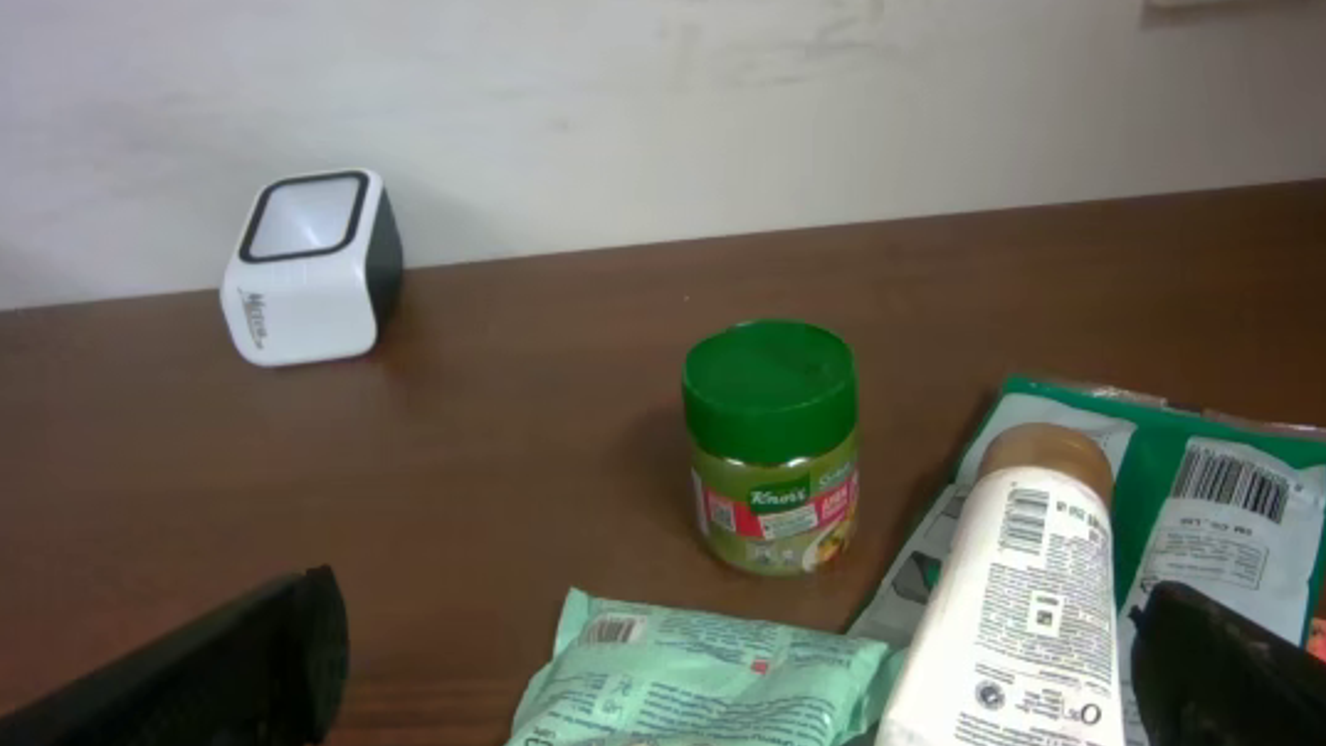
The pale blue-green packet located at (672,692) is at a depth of twenty-four centimetres.
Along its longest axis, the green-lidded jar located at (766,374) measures ten centimetres.
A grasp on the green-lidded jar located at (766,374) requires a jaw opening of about six centimetres.
